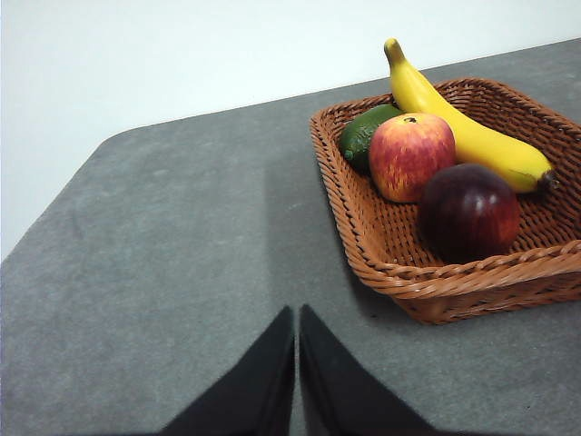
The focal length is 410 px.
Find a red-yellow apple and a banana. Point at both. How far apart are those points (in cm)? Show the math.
Red-yellow apple: pixel (412, 144), depth ~ 31.4 cm
Banana: pixel (525, 168), depth ~ 30.5 cm
Offset in the image plane ~ 8.2 cm
Depth offset = 31.4 - 30.5 = 0.9 cm
Total distance = sqrt(offset in the image plane**2 + depth offset**2) = sqrt(8.2**2 + 0.9**2) = 8.2 cm
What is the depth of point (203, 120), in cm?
68.5
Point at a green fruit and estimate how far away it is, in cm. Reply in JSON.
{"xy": [358, 132], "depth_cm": 38.3}
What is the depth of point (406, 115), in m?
0.34
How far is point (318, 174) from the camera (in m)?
0.45
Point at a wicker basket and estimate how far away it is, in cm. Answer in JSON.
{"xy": [537, 272], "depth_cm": 20.0}
